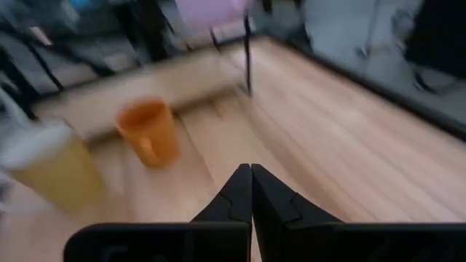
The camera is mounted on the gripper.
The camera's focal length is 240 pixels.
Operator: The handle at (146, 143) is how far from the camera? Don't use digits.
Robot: Thirty-five centimetres.
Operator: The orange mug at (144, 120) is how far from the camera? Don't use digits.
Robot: Forty-two centimetres.
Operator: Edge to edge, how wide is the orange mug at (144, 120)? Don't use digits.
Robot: Seven centimetres.
